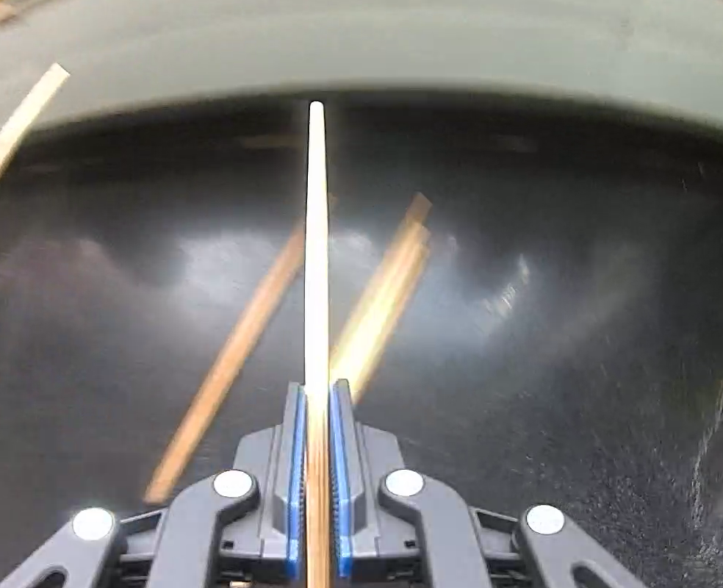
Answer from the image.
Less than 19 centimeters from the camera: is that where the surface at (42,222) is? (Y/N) N.
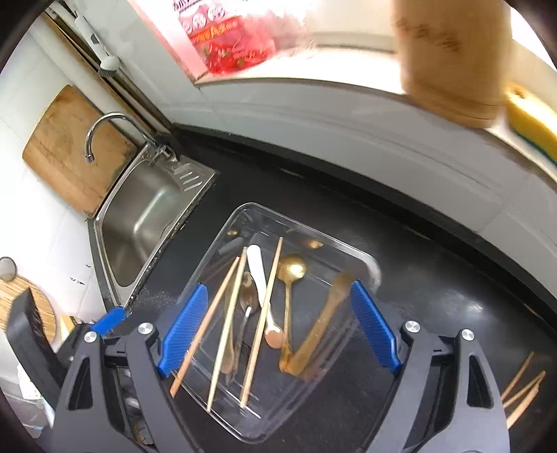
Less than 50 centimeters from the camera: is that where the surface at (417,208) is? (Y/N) Y.
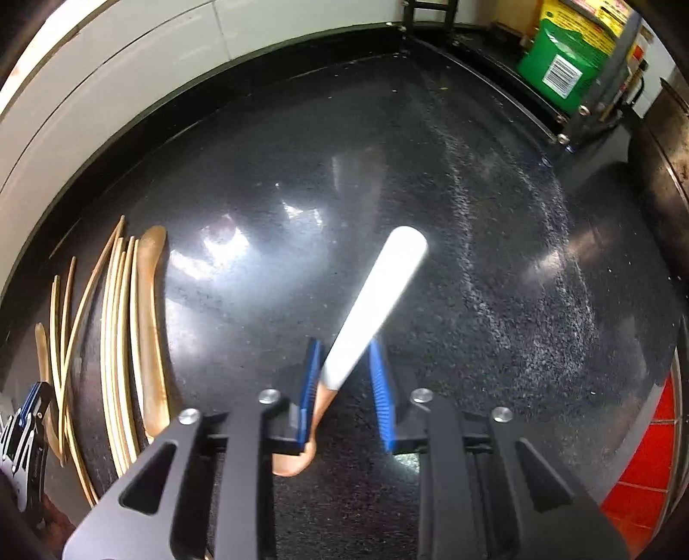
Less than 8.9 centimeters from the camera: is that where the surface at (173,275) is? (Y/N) N.
